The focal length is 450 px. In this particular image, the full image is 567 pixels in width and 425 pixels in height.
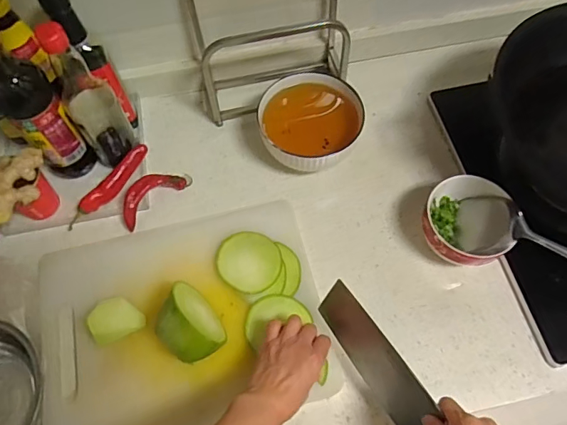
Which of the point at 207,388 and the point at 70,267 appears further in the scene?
the point at 70,267

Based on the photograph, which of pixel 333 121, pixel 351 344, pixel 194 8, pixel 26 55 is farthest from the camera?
pixel 333 121

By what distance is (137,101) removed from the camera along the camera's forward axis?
2.498 ft

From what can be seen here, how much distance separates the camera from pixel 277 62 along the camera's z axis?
776 mm

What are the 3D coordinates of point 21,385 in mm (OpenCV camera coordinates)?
(-334, 221, 569)

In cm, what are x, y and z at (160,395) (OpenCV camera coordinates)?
(-15.2, 22.6, 55.1)

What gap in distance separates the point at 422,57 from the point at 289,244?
1.438 ft

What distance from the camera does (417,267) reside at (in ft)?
2.09

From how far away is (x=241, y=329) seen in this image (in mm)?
575

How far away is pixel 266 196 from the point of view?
69.0 cm

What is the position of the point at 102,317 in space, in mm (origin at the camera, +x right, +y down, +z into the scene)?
(-227, 132, 559)

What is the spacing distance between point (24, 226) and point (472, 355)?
67.2 cm

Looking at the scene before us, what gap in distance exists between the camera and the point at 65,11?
21.95 inches

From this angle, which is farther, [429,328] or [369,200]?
[369,200]

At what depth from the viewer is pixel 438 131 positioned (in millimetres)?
724

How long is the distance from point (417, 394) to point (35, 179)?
1.789 ft

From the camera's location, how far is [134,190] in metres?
0.66

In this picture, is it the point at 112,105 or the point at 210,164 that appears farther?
the point at 210,164

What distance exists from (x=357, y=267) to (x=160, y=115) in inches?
16.32

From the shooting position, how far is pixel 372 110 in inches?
29.52

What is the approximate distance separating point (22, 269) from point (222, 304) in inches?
11.18

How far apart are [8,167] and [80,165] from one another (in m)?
0.12

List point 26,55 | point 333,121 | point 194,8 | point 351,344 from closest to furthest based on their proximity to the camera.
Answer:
point 351,344, point 26,55, point 194,8, point 333,121
